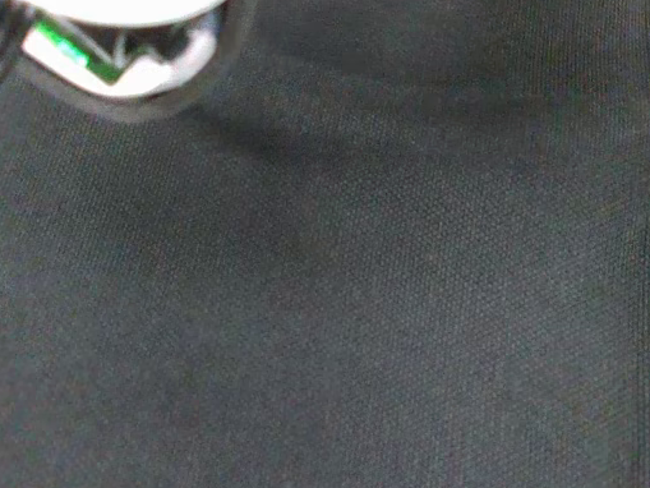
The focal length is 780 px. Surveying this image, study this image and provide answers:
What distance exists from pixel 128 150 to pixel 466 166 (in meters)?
0.06

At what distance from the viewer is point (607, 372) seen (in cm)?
11.5

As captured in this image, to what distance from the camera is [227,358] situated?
0.374 ft

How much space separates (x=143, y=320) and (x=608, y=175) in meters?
0.08

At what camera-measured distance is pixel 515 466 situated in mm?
109

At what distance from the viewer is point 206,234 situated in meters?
0.12

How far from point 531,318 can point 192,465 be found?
5.5 centimetres

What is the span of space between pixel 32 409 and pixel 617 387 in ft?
0.28

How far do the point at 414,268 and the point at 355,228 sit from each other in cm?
1.1

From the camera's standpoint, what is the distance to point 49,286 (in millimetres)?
118

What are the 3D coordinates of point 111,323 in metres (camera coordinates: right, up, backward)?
(-0.031, -0.012, -0.116)

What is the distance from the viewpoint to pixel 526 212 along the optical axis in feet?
0.42

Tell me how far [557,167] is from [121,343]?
0.248 ft

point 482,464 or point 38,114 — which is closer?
point 482,464

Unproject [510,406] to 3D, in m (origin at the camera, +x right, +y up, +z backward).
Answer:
(0.027, -0.024, -0.113)

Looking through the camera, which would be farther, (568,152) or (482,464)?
(568,152)

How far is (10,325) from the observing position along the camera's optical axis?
0.378ft

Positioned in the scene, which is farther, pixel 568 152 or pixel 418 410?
pixel 568 152

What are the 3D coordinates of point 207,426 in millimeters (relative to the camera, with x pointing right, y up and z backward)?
(-16, -26, -110)

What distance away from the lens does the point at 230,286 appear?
119 millimetres

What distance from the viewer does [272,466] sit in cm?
10.7
